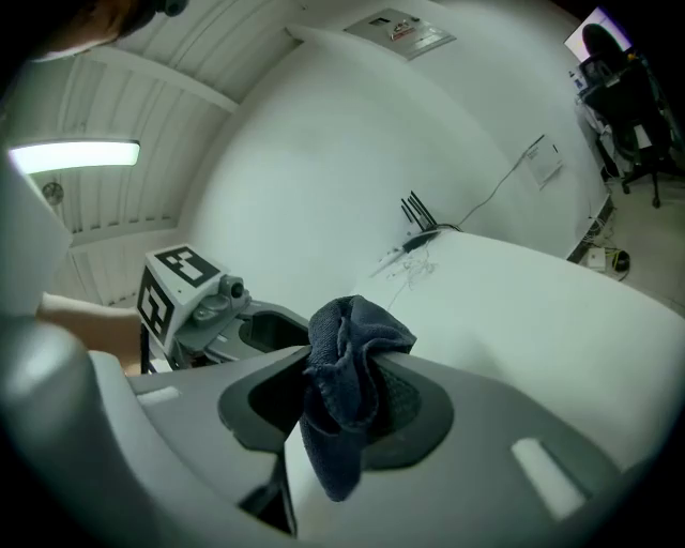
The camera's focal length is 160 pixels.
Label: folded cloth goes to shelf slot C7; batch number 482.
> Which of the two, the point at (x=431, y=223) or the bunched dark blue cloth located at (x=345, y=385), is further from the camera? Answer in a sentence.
Between the point at (x=431, y=223) and the bunched dark blue cloth located at (x=345, y=385), the one lying at greater depth is the point at (x=431, y=223).
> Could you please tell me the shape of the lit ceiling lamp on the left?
Long and narrow
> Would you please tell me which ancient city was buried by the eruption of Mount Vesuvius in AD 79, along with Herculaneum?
Pompeii
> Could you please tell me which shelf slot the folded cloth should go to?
Shelf slot C7
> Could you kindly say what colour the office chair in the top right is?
Black
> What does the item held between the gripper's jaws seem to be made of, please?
It seems to be made of soft fabric.
